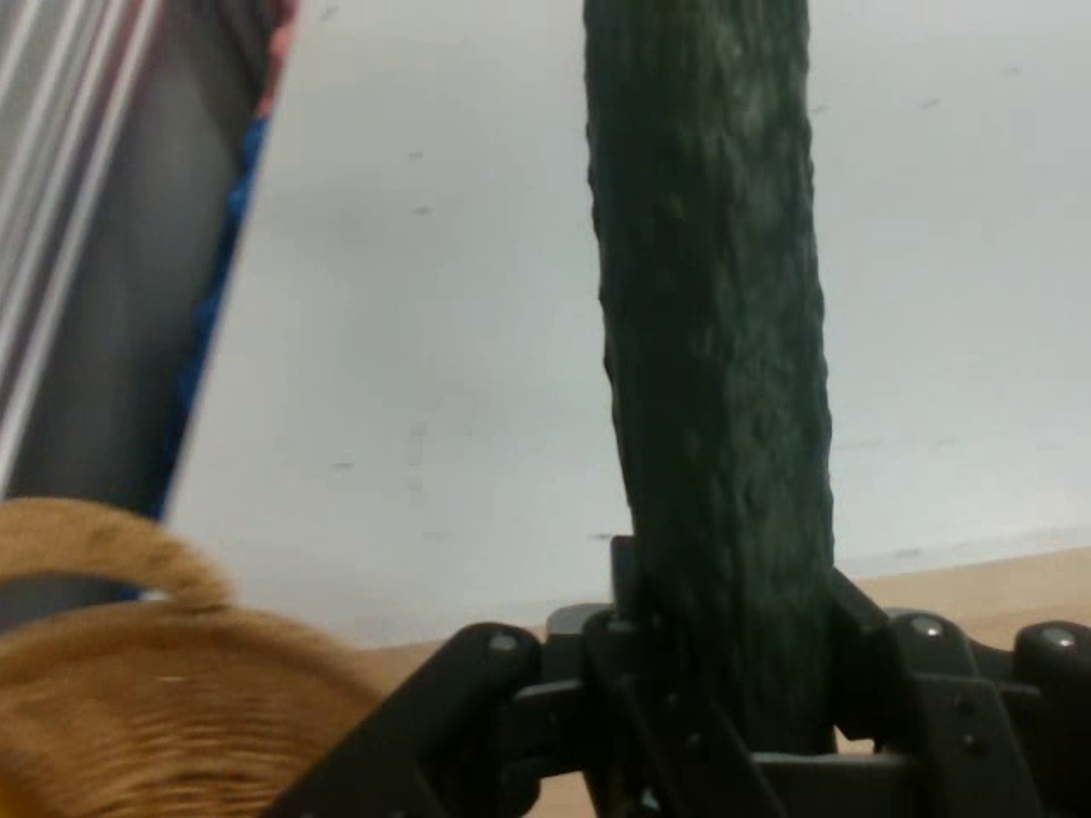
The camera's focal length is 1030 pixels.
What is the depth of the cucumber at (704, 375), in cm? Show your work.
Actual size ≈ 2.9 cm
Opposite edges: (610, 381), (826, 369)
Size in the image = √((826 - 610)² + (381 - 369)²) = 216 px
Distance from the camera = focal length · actual size / size in the image = 1030 · 2.9 / 216 = 13.8 cm
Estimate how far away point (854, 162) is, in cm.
49.4
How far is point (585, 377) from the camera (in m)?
0.460
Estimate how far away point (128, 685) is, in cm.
35.6
